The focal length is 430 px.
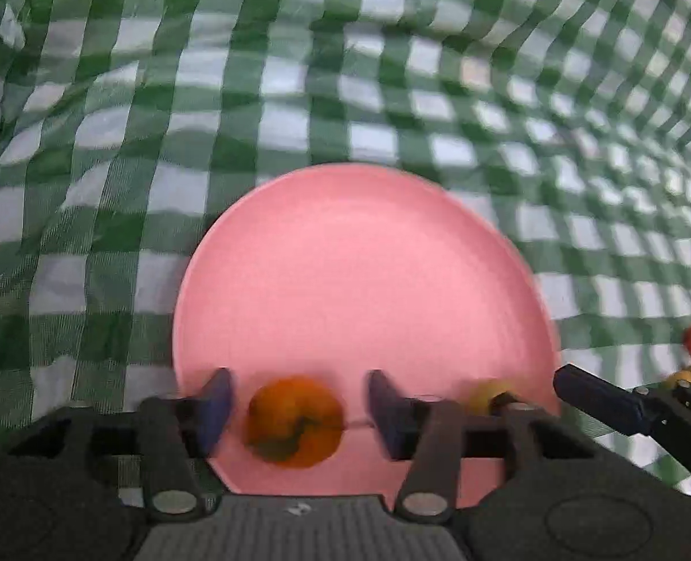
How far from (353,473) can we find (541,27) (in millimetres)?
412

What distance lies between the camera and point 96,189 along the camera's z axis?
201 mm

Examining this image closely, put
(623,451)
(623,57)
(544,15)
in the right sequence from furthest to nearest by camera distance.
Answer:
(623,57) > (544,15) > (623,451)

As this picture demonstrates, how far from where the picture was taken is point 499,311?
236 mm

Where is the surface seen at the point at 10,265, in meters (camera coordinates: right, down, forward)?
(-0.169, -0.007, 0.168)

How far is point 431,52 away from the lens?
1.112 ft

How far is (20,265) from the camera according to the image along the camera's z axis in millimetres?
169

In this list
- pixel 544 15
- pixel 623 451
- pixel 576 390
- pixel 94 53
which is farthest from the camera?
pixel 544 15

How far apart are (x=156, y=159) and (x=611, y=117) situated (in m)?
0.51

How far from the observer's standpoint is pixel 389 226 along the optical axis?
9.35 inches

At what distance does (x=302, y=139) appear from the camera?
0.27m

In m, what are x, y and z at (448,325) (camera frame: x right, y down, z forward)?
(0.056, 0.024, 0.225)

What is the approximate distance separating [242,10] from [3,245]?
0.24 meters

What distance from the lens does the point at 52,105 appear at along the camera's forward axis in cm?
22.0

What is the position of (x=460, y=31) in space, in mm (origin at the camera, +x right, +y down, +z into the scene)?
(107, -217, 320)

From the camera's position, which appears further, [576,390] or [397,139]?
[397,139]

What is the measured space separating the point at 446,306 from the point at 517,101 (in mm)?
267

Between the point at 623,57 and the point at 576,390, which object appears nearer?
the point at 576,390

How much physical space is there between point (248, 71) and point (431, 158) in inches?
5.72

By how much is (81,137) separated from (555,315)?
318mm

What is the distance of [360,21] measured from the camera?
29.7 cm

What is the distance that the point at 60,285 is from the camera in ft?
0.57
